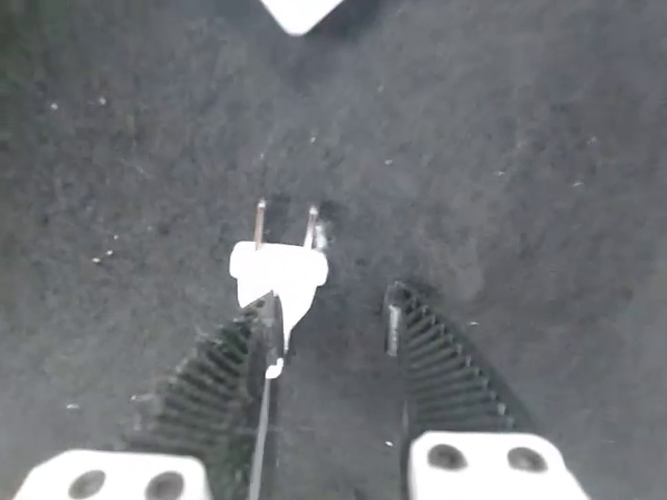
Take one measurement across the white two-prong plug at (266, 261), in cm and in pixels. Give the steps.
True size ≈ 2.4 cm
Edge pixels: (235, 245), (316, 288)
Size in the image = sqrt((316 - 235)^2 + (288 - 245)^2) = 92 px
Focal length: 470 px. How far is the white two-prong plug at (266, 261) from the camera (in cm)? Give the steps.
Depth = focal length * true size / size in the image = 470 * 2.4 / 92 = 12.3 cm
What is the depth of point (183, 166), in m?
0.12
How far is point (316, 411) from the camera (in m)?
0.14
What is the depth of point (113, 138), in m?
0.11
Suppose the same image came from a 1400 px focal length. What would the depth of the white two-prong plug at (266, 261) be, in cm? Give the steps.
Depth = focal length * true size / size in the image = 1400 * 2.4 / 92 = 36.5 cm
